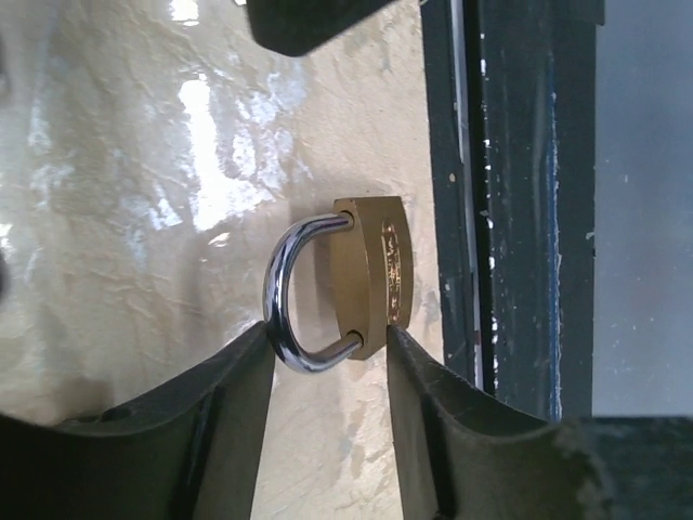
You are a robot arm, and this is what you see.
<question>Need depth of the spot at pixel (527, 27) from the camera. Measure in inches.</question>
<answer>Roughly 9.9 in</answer>
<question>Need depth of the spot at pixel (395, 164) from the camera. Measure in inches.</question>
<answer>Roughly 8.5 in</answer>
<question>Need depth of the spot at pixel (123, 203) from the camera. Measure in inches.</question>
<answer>Roughly 5.9 in</answer>
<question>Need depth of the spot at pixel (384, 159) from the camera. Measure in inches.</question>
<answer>Roughly 8.3 in</answer>
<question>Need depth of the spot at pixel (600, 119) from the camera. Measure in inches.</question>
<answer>Roughly 11.8 in</answer>
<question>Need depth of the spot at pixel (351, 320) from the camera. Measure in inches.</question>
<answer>Roughly 7.0 in</answer>
